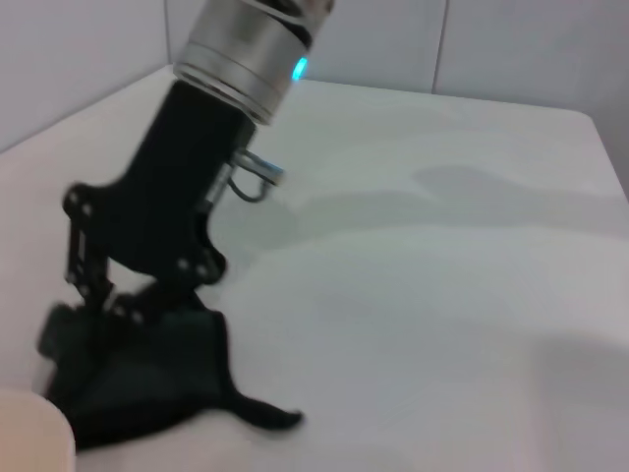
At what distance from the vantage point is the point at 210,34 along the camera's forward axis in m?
0.306

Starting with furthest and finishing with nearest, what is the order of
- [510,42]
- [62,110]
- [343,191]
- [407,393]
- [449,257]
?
[510,42] → [62,110] → [343,191] → [449,257] → [407,393]

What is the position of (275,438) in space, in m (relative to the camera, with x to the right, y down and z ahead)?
(-0.017, 0.103, 0.311)

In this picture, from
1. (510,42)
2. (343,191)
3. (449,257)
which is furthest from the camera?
(510,42)

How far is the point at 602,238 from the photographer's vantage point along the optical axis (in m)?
0.511

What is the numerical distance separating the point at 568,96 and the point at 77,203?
68.6 centimetres

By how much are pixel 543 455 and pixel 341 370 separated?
11.6 cm

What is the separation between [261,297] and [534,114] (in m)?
0.526

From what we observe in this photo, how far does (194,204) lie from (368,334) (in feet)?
0.494

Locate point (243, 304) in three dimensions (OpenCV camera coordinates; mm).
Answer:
(-44, 44, 405)

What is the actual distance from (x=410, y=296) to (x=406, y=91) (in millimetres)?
485

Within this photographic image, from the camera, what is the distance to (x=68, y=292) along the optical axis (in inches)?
15.94

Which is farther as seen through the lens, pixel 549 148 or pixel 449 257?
pixel 549 148

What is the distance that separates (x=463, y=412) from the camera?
33.4 cm

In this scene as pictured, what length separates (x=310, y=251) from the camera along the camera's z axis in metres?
0.467

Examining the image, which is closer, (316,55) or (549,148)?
(549,148)

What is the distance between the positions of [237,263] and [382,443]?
18.7 centimetres

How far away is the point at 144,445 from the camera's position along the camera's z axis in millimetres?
303

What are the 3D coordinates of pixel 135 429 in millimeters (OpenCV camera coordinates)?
(-88, 97, 307)

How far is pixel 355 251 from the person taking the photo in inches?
18.55

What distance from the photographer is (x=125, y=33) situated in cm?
75.5

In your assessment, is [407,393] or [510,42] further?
[510,42]

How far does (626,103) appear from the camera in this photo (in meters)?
0.776
